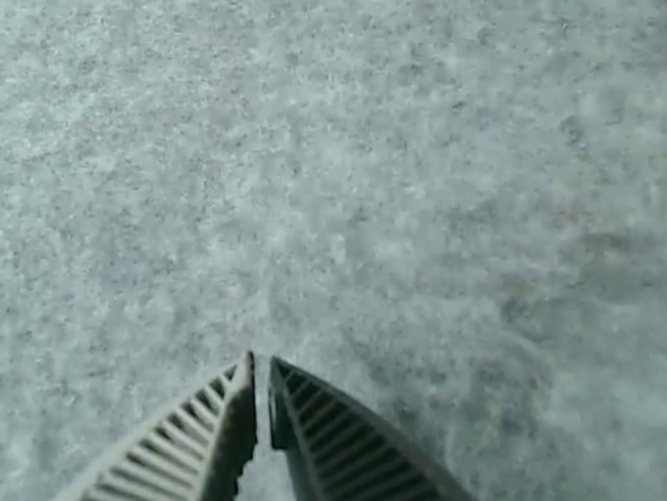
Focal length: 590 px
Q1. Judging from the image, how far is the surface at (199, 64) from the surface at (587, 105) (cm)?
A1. Around 14.6 cm, point to point.

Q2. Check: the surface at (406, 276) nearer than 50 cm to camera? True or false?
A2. true

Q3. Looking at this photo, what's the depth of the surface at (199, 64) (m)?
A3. I'd say 0.235 m.

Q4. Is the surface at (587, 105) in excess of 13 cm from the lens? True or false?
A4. true

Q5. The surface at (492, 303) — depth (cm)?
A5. It's roughly 18.3 cm from the lens.

